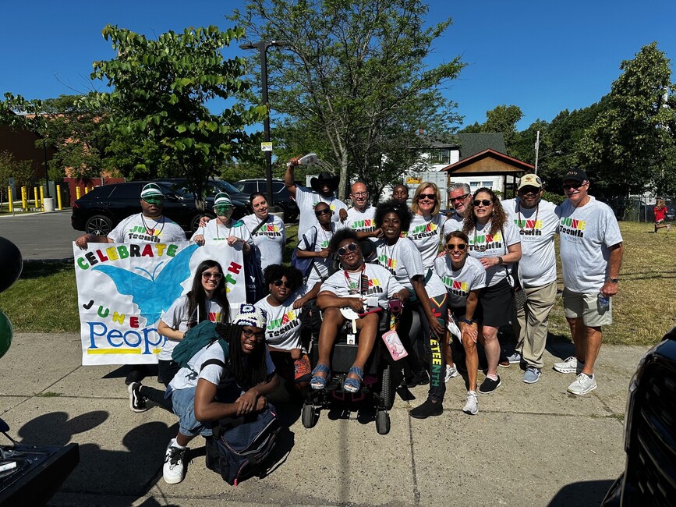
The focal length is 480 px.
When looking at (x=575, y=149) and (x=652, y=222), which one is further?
(x=575, y=149)

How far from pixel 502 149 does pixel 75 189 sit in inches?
1812

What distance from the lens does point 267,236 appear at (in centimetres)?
512

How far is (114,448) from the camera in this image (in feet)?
11.0

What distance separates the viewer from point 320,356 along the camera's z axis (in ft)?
11.8

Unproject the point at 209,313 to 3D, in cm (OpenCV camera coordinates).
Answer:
(-106, 49, 391)

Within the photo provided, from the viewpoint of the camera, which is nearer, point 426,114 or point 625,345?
point 625,345

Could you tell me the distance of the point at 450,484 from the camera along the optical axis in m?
2.90

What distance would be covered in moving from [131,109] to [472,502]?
16.6ft

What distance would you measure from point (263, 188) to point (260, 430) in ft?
55.0

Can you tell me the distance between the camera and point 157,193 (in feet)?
15.2

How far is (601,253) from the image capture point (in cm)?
420

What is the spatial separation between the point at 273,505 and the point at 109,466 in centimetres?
121

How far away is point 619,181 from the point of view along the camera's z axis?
30.9 m

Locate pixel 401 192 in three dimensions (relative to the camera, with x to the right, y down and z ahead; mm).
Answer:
(739, -716, 5559)

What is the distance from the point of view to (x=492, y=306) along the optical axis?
4156 millimetres

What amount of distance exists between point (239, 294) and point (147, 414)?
1418 mm

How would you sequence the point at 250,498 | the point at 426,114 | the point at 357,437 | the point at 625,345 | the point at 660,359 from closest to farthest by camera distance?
the point at 660,359
the point at 250,498
the point at 357,437
the point at 625,345
the point at 426,114

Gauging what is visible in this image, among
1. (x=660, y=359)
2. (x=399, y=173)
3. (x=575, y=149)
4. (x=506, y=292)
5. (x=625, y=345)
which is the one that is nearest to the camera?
(x=660, y=359)

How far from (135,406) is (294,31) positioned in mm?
11881

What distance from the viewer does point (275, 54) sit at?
44.6 ft

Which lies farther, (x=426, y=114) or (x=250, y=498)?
(x=426, y=114)

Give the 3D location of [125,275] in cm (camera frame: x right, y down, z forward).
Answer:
(-207, 22, 464)
